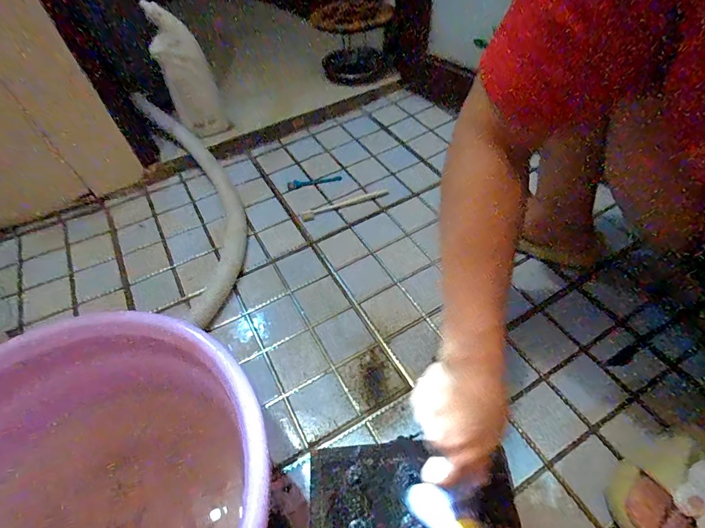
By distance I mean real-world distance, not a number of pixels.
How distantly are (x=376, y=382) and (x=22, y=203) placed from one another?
68.3cm

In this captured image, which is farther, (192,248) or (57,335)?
(192,248)

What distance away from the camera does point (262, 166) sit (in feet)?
2.570

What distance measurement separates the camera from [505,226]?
578mm

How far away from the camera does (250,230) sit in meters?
0.645

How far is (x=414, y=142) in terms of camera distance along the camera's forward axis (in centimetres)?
77.8

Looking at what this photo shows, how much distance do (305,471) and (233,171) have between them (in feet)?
1.917

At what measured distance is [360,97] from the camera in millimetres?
885

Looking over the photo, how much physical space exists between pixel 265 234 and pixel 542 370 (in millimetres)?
477

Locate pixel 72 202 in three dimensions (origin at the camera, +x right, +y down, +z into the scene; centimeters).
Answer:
(-52.5, -11.5, 68.1)

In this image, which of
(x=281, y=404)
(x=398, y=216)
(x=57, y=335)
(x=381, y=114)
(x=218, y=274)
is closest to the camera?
(x=57, y=335)

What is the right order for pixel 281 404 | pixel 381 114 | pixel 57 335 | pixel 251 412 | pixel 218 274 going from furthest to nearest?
pixel 381 114, pixel 218 274, pixel 281 404, pixel 57 335, pixel 251 412

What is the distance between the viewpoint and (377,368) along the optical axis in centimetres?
48.7

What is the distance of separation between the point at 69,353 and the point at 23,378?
0.153 ft

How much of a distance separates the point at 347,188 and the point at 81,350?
486 millimetres

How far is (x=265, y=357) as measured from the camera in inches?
19.86

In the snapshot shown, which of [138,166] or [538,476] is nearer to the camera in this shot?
[538,476]

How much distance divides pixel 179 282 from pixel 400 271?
0.357 m

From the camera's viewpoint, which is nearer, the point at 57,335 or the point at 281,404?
the point at 57,335

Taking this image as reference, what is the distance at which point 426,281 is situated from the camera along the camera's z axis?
567mm

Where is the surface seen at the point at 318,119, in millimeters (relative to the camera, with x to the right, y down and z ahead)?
(-78, -332, 833)

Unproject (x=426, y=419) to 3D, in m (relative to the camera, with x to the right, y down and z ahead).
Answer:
(0.065, 0.137, 0.317)

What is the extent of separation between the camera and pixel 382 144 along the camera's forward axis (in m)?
0.781
